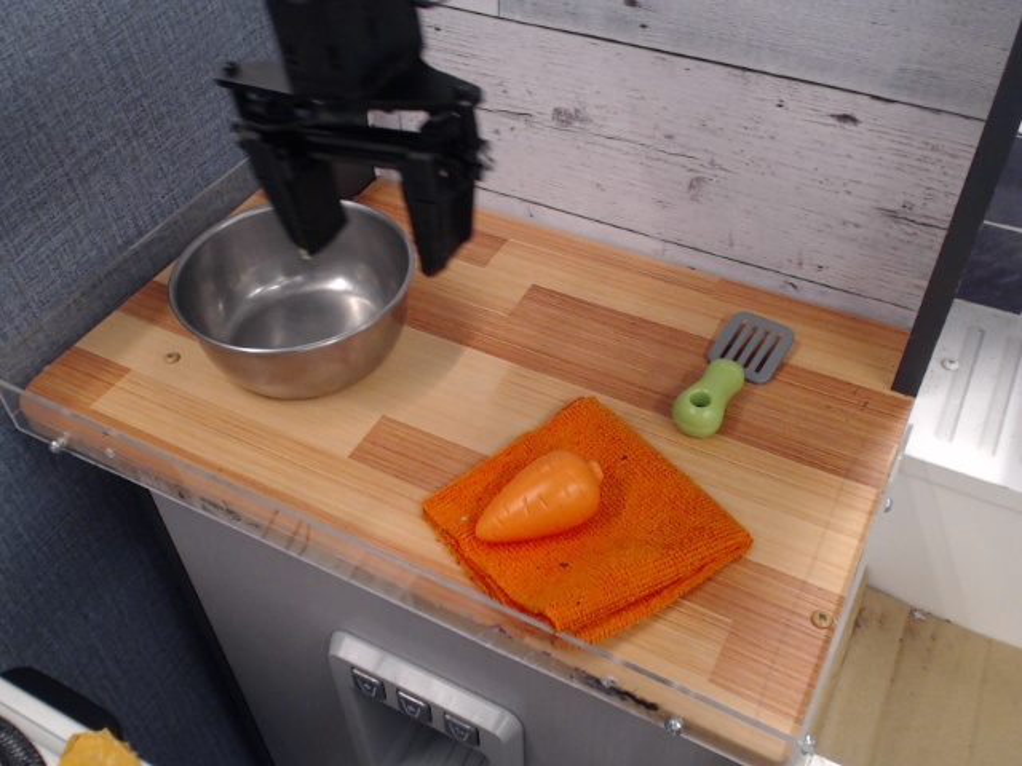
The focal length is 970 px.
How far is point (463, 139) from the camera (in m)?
0.315
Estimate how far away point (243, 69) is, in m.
0.344
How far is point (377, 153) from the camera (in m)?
0.332
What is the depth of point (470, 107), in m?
0.304
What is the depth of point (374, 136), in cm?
33.2
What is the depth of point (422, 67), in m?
0.325
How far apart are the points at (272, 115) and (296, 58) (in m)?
0.035
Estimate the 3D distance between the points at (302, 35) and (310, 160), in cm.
6.2
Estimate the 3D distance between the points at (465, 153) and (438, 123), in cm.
1.4
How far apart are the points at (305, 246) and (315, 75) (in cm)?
7.5
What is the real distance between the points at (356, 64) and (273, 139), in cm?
5.0
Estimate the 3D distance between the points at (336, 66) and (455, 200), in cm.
6.5
